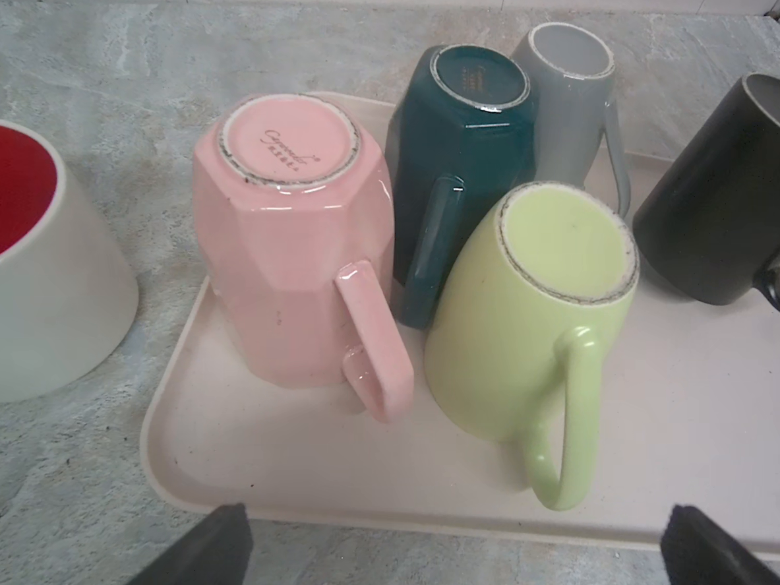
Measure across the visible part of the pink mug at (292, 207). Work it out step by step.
Actual size ≈ 12.3 cm
Edges: (279, 95), (315, 386)
Size in the image = √((315 − 279)² + (386 − 95)²) = 293 px
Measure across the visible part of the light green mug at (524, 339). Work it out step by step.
Actual size ≈ 11.9 cm
Edges: (501, 441), (561, 183)
Size in the image = √((561 − 501)² + (441 − 183)²) = 265 px
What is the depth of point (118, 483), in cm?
18.9
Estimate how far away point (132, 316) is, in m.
0.22
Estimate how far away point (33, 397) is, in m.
0.19
